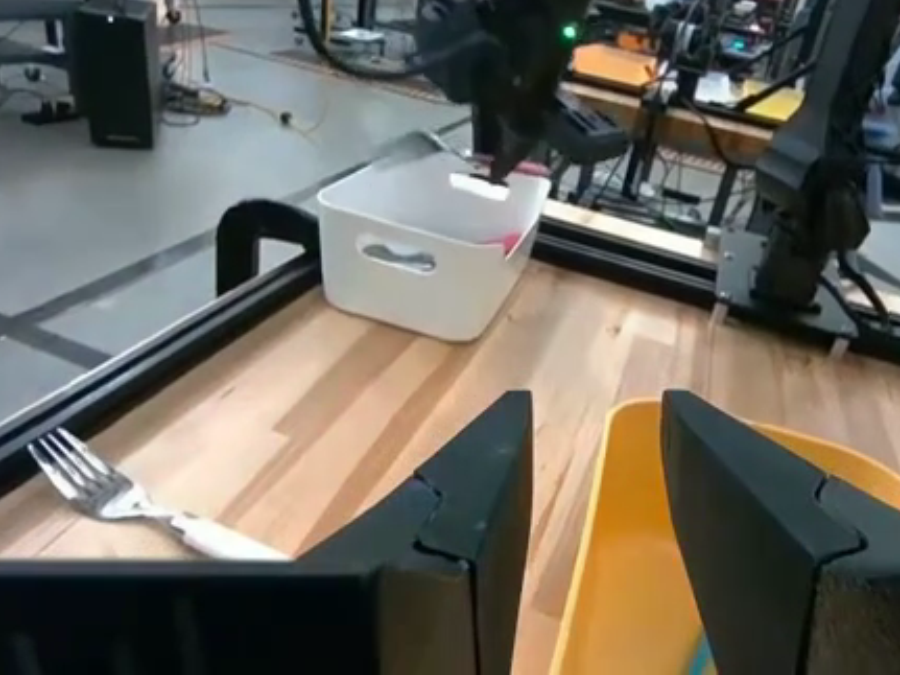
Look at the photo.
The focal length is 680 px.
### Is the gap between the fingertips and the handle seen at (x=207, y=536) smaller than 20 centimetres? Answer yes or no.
No

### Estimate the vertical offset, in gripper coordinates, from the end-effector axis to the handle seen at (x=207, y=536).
14.3 centimetres down

